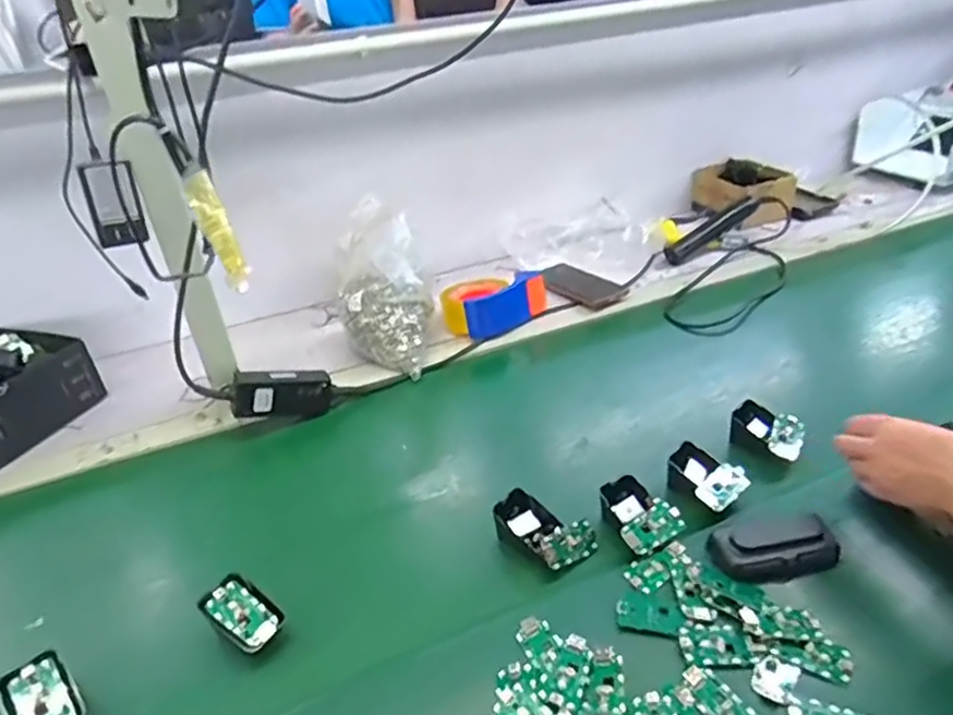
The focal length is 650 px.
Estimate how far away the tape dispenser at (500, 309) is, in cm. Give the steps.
Edge pixels: (443, 316), (547, 298)
Actual span ≈ 15.9 cm
Span in the image = √((547 − 443)² + (316 − 298)²) = 106 px
Distance from the camera = focal length × actual span / span in the image = 650 × 15.9 / 106 = 97.5 cm
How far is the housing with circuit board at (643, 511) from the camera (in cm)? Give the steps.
Edge pixels: (608, 482), (664, 545)
Actual span ≈ 8.1 cm
Span in the image = √((664 − 608)² + (545 − 482)²) = 84 px
Distance from the camera = focal length × actual span / span in the image = 650 × 8.1 / 84 = 62.7 cm
